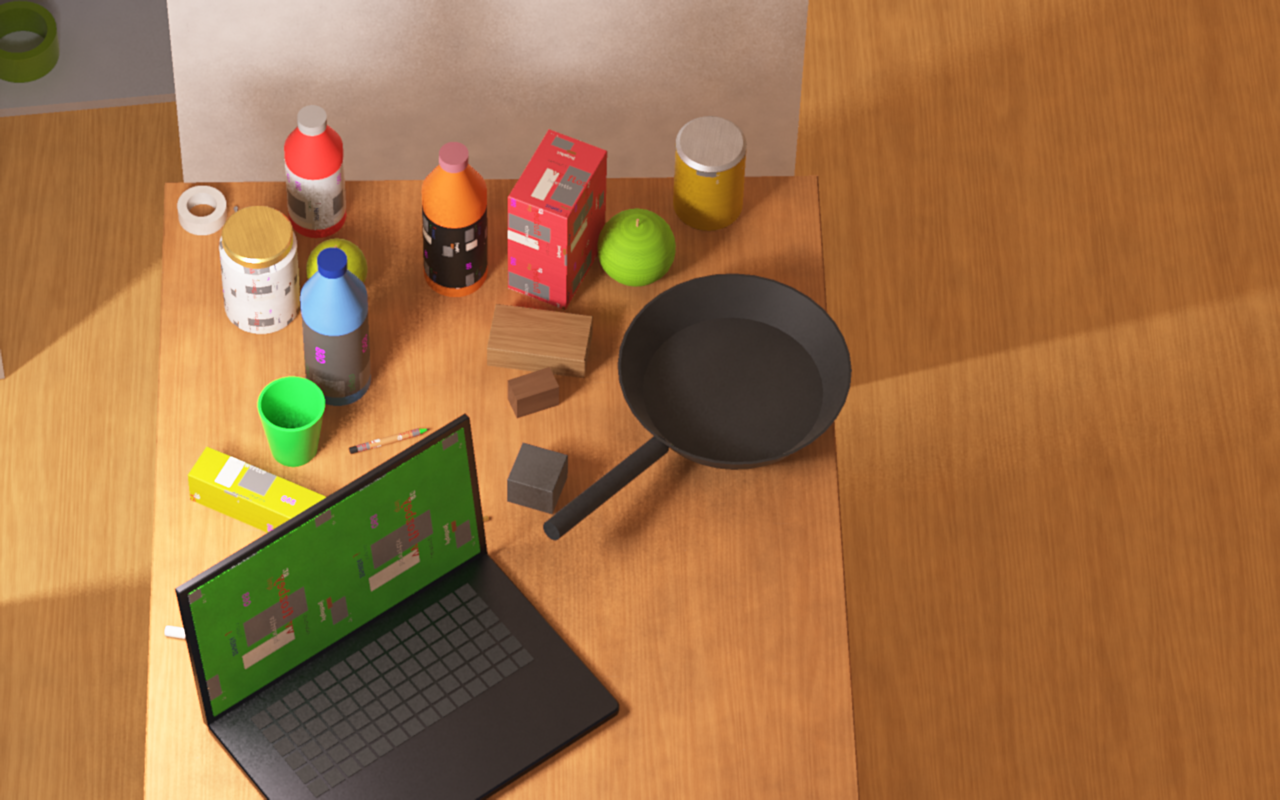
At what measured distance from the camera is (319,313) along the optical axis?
4.672 meters

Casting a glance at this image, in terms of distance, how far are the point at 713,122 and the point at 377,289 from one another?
0.392 m

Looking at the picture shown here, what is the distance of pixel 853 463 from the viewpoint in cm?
582.1

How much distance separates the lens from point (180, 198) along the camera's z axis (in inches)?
193.59

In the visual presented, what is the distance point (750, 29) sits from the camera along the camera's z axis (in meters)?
5.262

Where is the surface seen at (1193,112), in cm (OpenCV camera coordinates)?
(72.9, -37.9, 615.5)

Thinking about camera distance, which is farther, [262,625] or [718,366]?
[718,366]

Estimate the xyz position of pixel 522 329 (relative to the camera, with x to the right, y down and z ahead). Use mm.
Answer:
(-121, -73, 4815)

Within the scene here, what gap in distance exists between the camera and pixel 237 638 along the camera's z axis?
4501 millimetres

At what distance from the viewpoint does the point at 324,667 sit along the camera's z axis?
15.085 feet

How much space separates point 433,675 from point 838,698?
0.400 m

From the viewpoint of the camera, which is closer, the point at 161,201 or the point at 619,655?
the point at 619,655

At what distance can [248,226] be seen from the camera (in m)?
4.763

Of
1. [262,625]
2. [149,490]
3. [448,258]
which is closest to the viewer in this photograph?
[262,625]

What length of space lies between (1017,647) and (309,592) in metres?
1.387

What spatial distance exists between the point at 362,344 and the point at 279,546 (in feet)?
1.123

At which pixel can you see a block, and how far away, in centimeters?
[533, 392], 476.8 centimeters

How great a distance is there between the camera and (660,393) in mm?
4806
